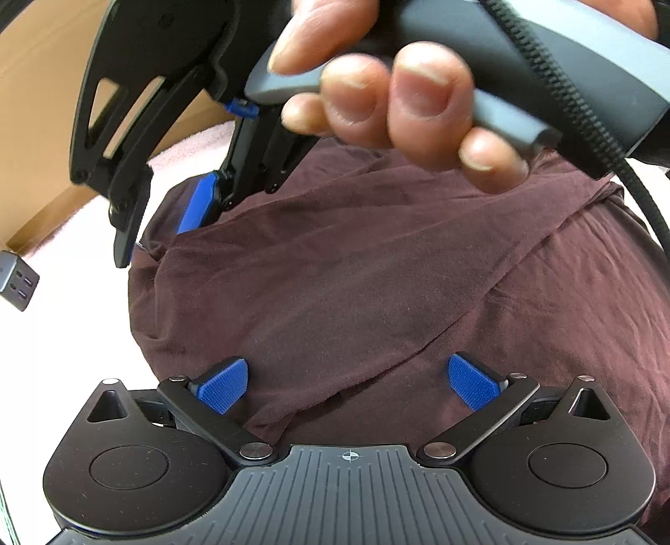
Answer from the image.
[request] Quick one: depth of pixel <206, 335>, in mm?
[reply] It's about 144 millimeters away.
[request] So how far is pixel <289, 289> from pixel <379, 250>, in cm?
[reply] Just about 5.1 centimeters.
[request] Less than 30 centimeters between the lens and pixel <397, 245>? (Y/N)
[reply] Y
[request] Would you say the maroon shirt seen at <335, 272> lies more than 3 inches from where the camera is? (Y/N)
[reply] Y
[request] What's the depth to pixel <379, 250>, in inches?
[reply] Maybe 6.5 inches.
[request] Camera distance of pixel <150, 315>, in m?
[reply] Depth: 0.152 meters.
